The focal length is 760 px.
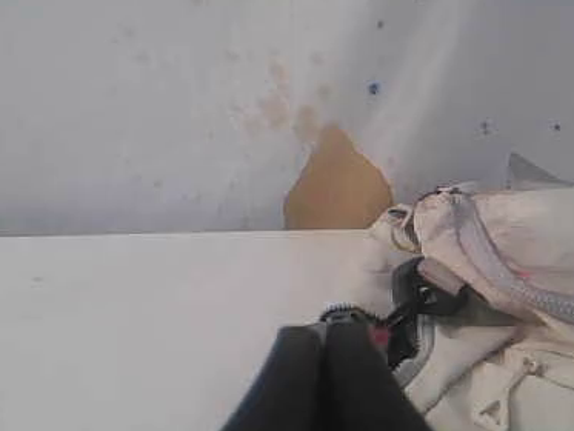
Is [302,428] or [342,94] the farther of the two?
[342,94]

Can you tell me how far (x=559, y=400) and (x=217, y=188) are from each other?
463mm

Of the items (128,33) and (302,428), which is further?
(128,33)

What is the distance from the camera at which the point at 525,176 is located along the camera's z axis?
76.3cm

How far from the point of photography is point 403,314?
1.625 feet

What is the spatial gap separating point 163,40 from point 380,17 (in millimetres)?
210

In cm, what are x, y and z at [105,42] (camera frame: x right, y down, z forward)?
(-17.5, -16.7, 73.0)

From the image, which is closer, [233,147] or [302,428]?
[302,428]

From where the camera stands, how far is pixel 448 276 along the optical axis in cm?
47.1

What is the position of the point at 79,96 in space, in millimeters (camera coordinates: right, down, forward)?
(-206, -119, 754)

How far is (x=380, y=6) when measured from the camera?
2.314 feet

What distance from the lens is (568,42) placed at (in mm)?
710

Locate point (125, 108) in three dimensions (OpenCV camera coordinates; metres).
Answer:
(-0.161, -0.107, 0.757)

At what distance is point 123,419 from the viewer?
499mm

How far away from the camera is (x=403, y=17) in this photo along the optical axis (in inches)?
27.90

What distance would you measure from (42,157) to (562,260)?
55.2cm

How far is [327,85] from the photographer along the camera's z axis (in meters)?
0.738

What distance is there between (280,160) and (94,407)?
33.8 cm

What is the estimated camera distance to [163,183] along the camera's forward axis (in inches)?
31.06

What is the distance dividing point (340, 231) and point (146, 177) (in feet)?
0.683

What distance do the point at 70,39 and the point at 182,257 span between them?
9.35 inches
